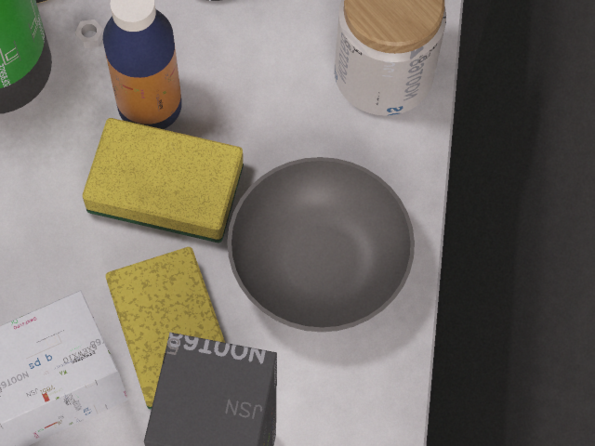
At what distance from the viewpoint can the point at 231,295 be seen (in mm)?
1066

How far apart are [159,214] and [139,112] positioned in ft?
0.269

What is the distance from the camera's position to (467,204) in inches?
68.52

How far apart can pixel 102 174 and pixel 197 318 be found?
132mm

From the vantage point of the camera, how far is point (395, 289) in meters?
1.032

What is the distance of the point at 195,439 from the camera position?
82.2 cm

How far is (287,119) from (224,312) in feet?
0.540

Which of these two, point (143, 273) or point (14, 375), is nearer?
point (14, 375)

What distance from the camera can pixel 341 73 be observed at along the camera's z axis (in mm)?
1098

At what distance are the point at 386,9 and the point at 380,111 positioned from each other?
105 millimetres

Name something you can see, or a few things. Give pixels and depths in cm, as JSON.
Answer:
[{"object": "bowl", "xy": [321, 244], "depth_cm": 107.8}, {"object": "bottle", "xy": [142, 63], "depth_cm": 101.5}]

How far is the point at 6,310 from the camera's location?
1.058 metres

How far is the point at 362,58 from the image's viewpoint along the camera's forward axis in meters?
1.046

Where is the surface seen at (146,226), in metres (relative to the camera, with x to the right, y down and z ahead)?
(-0.113, 0.002, 1.084)

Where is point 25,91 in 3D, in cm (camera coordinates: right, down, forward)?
(-20.8, -10.1, 110.5)

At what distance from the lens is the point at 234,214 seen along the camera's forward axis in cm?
104.8

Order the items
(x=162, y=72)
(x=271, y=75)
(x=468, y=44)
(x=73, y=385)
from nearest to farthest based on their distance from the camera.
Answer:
(x=73, y=385) < (x=162, y=72) < (x=271, y=75) < (x=468, y=44)
